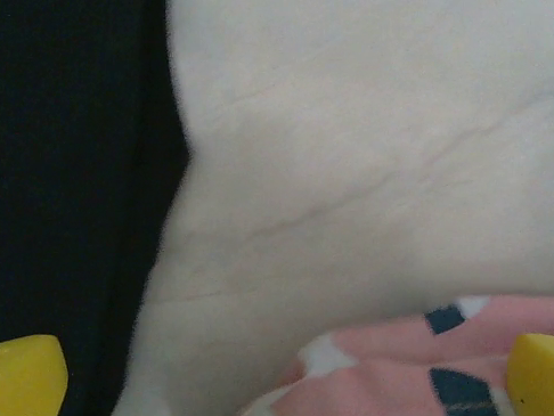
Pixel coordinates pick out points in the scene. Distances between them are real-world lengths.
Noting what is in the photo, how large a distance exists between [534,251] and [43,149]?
146 millimetres

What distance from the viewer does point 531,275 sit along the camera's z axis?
137 mm

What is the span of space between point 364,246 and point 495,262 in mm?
41

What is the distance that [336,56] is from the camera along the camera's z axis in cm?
12.6

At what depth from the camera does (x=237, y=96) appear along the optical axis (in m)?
0.125

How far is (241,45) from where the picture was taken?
123mm

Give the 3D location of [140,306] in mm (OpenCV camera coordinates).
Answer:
(-39, 28, 129)

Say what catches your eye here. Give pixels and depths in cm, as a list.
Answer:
- black shirt [38,144]: 12.1 cm

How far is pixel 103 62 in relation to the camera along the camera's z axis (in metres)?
0.119

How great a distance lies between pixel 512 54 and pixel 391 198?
56 millimetres

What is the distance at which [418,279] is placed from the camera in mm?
135

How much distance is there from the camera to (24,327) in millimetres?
125

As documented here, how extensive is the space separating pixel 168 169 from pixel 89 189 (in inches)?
0.89

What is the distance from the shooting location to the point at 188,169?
0.413 ft

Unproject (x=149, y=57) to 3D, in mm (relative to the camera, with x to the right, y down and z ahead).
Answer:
(-34, -41, 119)
